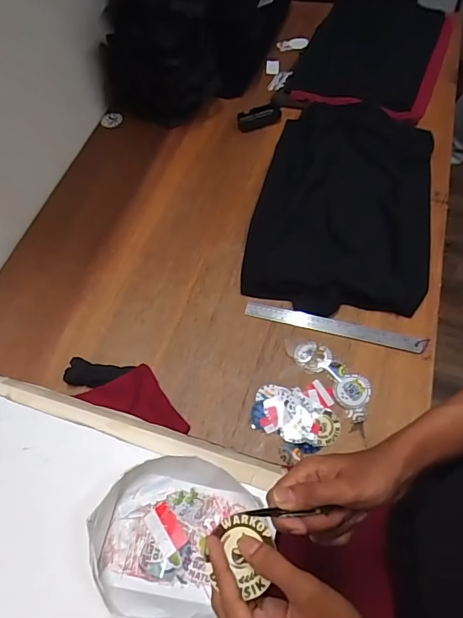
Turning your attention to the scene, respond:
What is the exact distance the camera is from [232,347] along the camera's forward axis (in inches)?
31.88

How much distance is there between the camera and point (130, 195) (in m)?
1.03

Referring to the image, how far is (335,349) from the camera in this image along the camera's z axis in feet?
2.60

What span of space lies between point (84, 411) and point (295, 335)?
1.313 feet

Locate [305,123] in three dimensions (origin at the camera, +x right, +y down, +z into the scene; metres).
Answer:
(0.188, -0.468, 1.084)

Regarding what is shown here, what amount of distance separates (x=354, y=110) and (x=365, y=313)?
0.55 meters

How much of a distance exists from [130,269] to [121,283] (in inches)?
1.41

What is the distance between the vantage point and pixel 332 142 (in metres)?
1.03

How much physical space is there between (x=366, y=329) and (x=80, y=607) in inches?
23.83

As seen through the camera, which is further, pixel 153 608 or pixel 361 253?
pixel 361 253

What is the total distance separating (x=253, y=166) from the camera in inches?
41.24

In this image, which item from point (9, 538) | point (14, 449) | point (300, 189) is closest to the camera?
point (9, 538)

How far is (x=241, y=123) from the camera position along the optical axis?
1098mm

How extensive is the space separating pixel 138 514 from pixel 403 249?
0.72 meters

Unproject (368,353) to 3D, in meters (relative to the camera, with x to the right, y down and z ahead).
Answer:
(0.250, 0.081, 0.786)

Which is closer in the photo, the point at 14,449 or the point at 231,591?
the point at 231,591

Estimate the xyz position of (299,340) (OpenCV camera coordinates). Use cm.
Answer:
(12.6, 5.8, 80.1)

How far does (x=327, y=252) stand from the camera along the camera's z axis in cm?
88.6

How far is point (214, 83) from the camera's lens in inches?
41.96

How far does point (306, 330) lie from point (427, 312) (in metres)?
0.23

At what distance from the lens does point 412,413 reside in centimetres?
72.7

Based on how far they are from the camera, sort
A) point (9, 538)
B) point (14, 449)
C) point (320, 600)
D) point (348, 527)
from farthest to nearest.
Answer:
point (14, 449)
point (9, 538)
point (348, 527)
point (320, 600)

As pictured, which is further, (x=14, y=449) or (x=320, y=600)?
(x=14, y=449)
